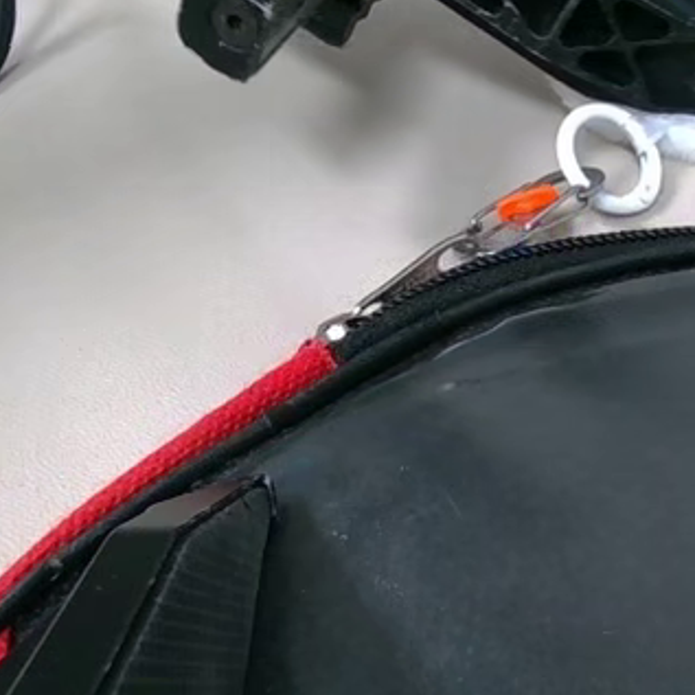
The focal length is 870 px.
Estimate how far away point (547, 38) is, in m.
0.137
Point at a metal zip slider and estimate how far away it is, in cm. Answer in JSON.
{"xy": [547, 202], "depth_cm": 14.1}
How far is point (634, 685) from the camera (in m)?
0.092
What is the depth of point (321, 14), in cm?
14.8
